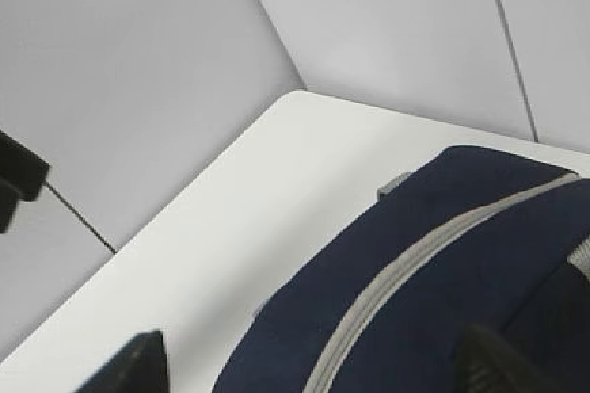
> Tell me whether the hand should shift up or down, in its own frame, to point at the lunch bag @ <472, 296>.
Down
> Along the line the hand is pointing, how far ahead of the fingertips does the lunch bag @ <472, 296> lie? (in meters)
0.150 m
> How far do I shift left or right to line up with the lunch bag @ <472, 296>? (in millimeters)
Right by 75 mm
